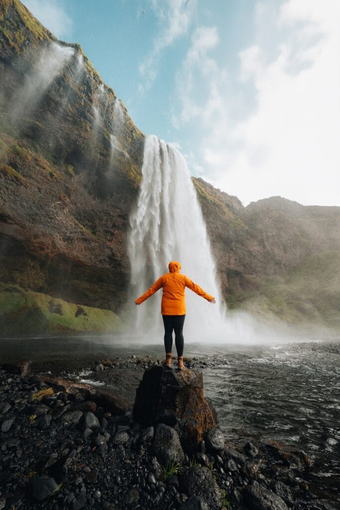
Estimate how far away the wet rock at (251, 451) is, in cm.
464.5
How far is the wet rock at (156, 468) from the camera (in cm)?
372.3
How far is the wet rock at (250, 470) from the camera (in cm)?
398.6
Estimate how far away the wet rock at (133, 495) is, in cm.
318.6
